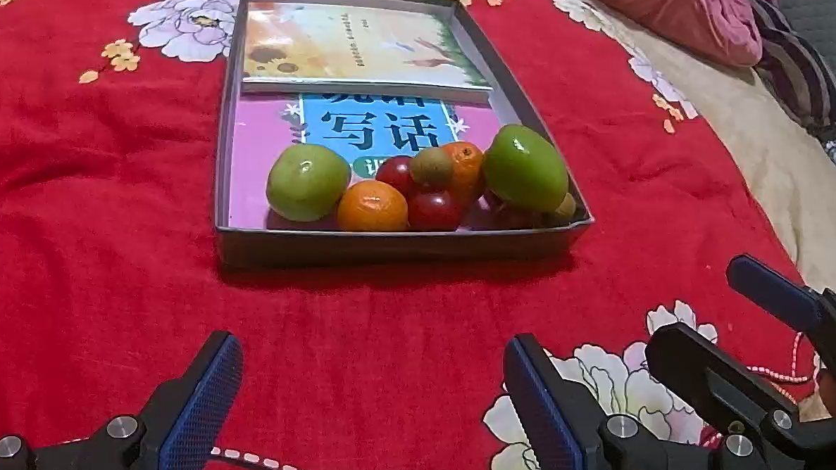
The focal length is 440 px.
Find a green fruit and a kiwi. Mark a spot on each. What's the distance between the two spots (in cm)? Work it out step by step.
Green fruit: pixel (309, 179), depth ≈ 22.1 cm
Kiwi: pixel (430, 169), depth ≈ 23.9 cm
Offset across the image ≈ 6.5 cm
Depth offset = 23.9 - 22.1 = 1.8 cm
Total distance = sqrt(offset across the image^2 + depth offset^2) = sqrt(6.5^2 + 1.8^2) = 6.7 cm
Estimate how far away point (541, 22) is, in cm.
47.1
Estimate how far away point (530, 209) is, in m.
0.238
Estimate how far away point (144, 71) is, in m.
0.290
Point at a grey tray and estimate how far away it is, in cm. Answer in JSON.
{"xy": [246, 248], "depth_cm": 21.1}
